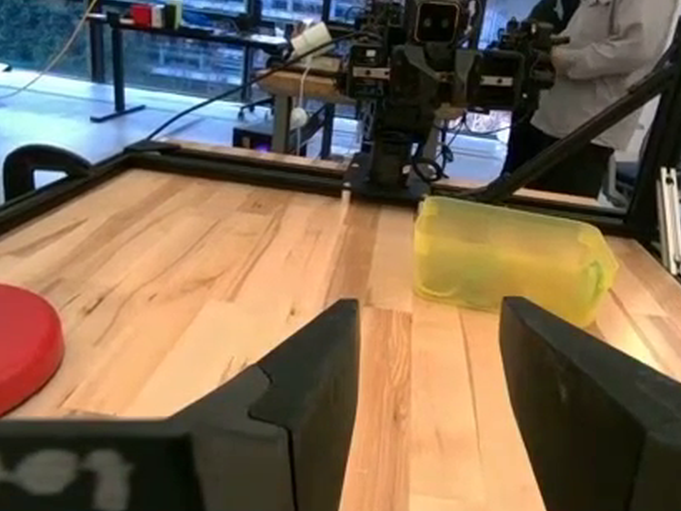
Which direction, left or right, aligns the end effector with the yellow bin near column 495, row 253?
right
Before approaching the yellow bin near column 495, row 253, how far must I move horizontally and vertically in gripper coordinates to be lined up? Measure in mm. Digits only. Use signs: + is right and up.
(87, -132)
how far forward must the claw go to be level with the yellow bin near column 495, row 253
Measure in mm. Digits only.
356
